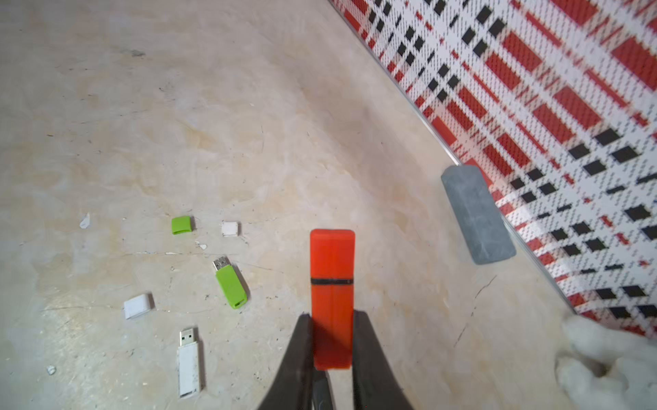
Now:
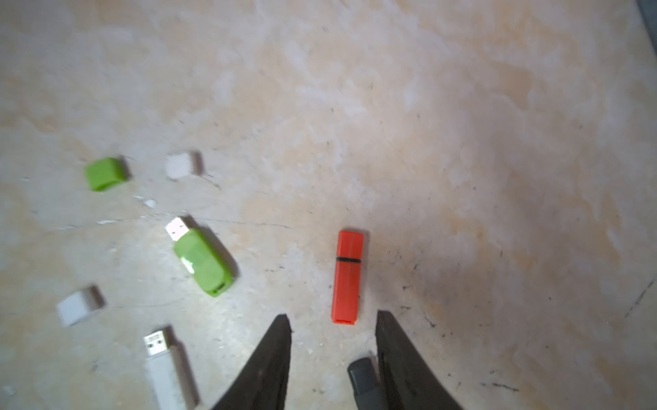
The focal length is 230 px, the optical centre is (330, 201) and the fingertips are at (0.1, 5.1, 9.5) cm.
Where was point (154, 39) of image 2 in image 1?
[228, 161]
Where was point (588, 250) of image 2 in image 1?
[435, 308]
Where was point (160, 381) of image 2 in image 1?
[185, 364]
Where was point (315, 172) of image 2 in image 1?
[303, 245]
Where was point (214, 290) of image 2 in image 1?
[235, 305]
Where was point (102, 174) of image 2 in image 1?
[183, 225]
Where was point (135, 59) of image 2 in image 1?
[214, 168]
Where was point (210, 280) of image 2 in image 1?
[234, 298]
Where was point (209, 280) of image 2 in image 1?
[233, 298]
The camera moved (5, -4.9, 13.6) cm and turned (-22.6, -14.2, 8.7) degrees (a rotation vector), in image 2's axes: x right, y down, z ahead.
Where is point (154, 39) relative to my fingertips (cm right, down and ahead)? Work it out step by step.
Same point in image 1: (228, 161)
Lens distortion: small
Without the rotation = (228, 161) rotated by (22.6, 14.2, -8.7) degrees = (269, 77)
Shift in x = 269 - 154 = 115 px
Pixels from centre = 269 - 330 = -61 px
Depth = (focal length · move right - pixels from centre · move ahead) / shift = (230 · 5 - (-61) · 13.6) / 115 = (1150 - (-829.6)) / 115 = 1979.6 / 115 = 17.2 cm
Right of the camera ≈ -13.2 cm
Down from the camera ≈ -11.4 cm
From the fingertips = (right, down, depth) - fingertips = (-13.2, -11.4, 17.2) - (0.1, 5.1, 9.5) = (-13.3, -16.5, 7.7) cm
Would closing now pinch that exact spot? no
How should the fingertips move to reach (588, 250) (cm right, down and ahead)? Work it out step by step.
Same point in image 1: (435, 308)
Lens distortion: small
Without the rotation = (435, 308) rotated by (22.6, 14.2, -8.7) degrees = (510, 197)
Shift in x = 510 - 588 = -78 px
Pixels from centre = 510 - 330 = 180 px
Depth = (focal length · move right - pixels from centre · move ahead) / shift = (230 · 5 - 180 · 13.6) / (-78) = (1150 - 2448) / (-78) = -1298 / (-78) = 16.6 cm
Right of the camera ≈ 18.7 cm
Down from the camera ≈ 3.3 cm
From the fingertips = (right, down, depth) - fingertips = (18.7, 3.3, 16.6) - (0.1, 5.1, 9.5) = (18.6, -1.8, 7.1) cm
Would closing now pinch that exact spot? no
